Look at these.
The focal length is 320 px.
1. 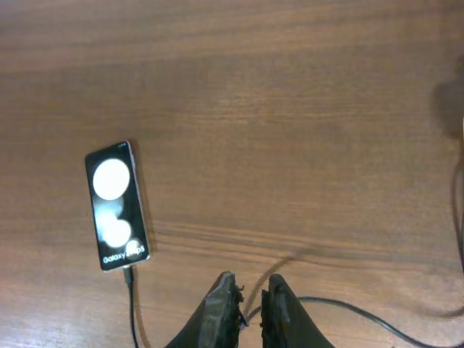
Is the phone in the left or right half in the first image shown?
Left.

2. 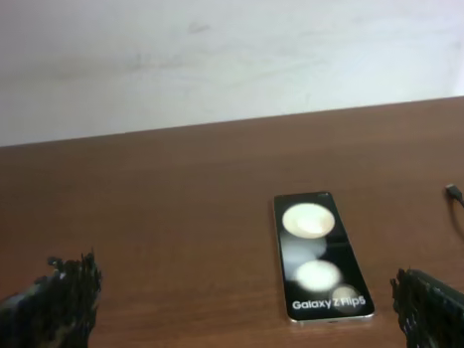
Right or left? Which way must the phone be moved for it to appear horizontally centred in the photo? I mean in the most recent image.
Left.

